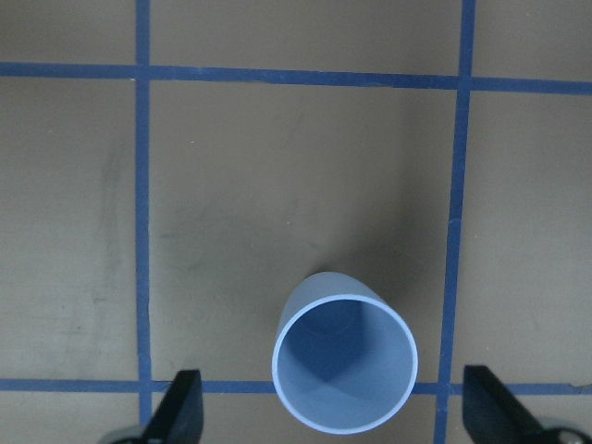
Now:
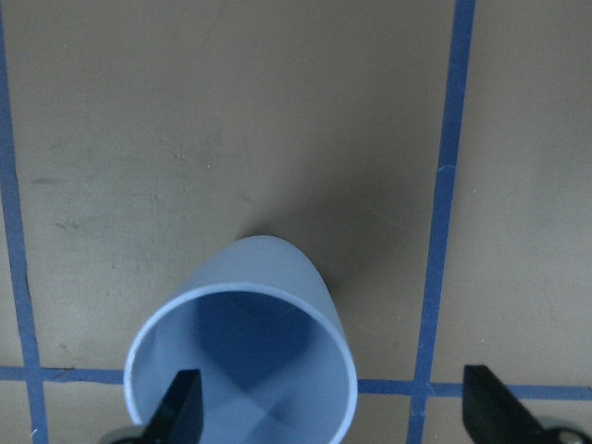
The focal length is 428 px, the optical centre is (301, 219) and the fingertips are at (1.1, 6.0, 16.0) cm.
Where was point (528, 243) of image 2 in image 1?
[515, 274]
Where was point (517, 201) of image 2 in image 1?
[506, 243]
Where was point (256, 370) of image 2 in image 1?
[331, 369]
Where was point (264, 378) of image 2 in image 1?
[338, 374]
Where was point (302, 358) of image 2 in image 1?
[367, 356]
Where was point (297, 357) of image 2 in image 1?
[363, 356]
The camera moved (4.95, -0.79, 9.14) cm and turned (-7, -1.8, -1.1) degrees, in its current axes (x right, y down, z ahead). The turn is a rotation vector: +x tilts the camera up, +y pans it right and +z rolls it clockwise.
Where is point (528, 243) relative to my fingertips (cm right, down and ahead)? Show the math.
In image 1: (515, 274)
Lens distortion: small
Corrected for the turn = (515, 274) rotated by (7, 1.8, 1.1) degrees = (529, 226)
Shift in y = 226 - 243 = -17 px
Pixels from centre = 226 - 219 = 7 px
Depth = (focal length × move down - pixels from centre × move ahead) / shift = (428 × (-0.79) - 7 × 9.14) / (-17) = (-338.12 - 63.98) / (-17) = -402.1 / (-17) = 23.7 cm
Right of the camera = (x - centre x) × depth / focal length = (528 - 301) × 23.7 / 428 = 12.6 cm
Down from the camera = (y - centre y) × depth / focal length = (243 - 219) × 23.7 / 428 = 1.3 cm
Offset = (right, down, depth) - fingertips = (12.6, 1.3, 23.7) - (1.1, 6.0, 16.0) = (11.5, -4.7, 7.7) cm
Between the fingers? no
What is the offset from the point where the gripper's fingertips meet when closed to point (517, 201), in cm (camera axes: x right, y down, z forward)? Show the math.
In image 1: (506, 243)
Lens distortion: small
Corrected for the turn = (506, 243) rotated by (7, 1.8, 1.1) degrees = (523, 195)
Shift in x = 523 - 517 = 6 px, too small to triangulate
Depth by eye ≈ 23.3 cm
Right of the camera = (x - centre x) × depth / focal length = (517 - 301) × 23.3 / 428 = 11.8 cm
Down from the camera = (y - centre y) × depth / focal length = (201 - 219) × 23.3 / 428 = -1.0 cm
Offset = (right, down, depth) - fingertips = (11.8, -1.0, 23.3) - (1.1, 6.0, 16.0) = (10.7, -7.0, 7.3) cm
Between the fingers? no
